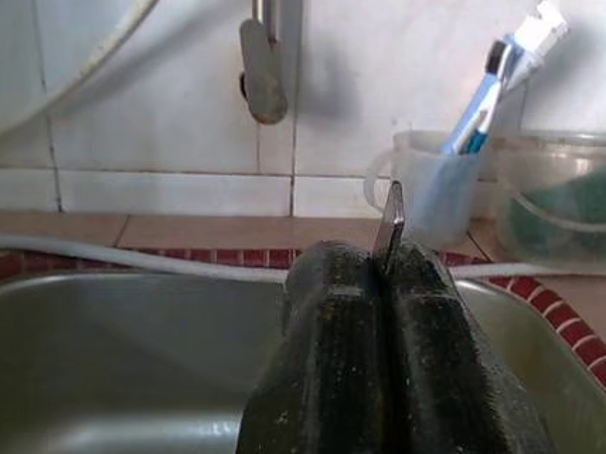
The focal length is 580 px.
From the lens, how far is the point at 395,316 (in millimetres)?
73

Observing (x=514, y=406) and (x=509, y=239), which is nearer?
(x=514, y=406)

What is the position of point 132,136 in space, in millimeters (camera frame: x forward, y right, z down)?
(449, -131, -70)

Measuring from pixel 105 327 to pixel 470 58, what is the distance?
34.1cm

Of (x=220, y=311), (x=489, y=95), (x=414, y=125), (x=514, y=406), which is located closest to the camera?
(x=514, y=406)

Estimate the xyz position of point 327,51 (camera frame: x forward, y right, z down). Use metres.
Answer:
(0.436, 0.019, -0.133)

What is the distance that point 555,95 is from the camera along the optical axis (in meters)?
0.464

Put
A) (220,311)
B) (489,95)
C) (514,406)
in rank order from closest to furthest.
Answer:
(514,406), (489,95), (220,311)

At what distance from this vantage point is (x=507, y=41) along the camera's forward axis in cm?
37.6

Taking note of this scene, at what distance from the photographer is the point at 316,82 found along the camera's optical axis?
1.461ft

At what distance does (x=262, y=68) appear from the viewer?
0.367 metres

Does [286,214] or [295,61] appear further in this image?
[286,214]

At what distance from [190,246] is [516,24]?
301mm

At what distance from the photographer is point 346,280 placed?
3.15 inches

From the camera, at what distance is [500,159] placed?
0.403 m

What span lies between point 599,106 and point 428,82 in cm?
15.0

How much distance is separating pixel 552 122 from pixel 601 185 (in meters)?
0.114

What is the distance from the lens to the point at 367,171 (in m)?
0.464

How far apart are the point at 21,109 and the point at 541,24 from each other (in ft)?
1.203

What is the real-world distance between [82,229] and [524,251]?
32.7 cm

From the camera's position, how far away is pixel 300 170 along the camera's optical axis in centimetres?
47.3

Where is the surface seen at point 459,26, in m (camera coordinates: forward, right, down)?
(0.436, 0.120, -0.154)

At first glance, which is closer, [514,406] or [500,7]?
[514,406]
